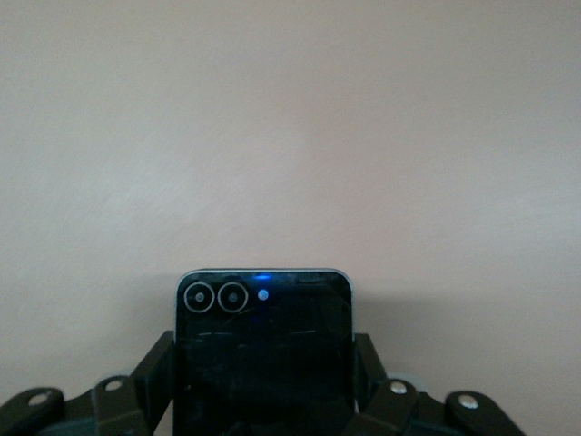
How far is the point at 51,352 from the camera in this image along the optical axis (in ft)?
0.56

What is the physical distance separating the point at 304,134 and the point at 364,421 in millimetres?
146

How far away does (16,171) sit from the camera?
0.18m

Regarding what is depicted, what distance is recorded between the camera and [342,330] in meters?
0.15

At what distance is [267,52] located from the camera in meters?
0.20

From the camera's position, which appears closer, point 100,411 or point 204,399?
point 100,411

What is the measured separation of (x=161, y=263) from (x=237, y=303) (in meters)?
0.06

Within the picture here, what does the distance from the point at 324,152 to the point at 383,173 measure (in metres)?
0.04

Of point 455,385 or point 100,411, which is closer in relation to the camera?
point 100,411

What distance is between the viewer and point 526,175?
20.6cm

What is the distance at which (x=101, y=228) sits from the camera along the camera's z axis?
181mm

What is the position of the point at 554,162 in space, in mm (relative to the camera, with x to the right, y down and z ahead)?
(157, -34, 209)

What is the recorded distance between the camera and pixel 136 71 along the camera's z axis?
0.19 m

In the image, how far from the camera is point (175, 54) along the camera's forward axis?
19.4 centimetres

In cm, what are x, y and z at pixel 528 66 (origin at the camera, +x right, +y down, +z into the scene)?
(14.6, -9.4, 21.4)

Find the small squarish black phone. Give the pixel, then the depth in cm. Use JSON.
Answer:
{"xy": [263, 327], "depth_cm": 14.6}

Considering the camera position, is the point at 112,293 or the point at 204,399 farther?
the point at 112,293

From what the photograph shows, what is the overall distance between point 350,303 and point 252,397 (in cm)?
5.6
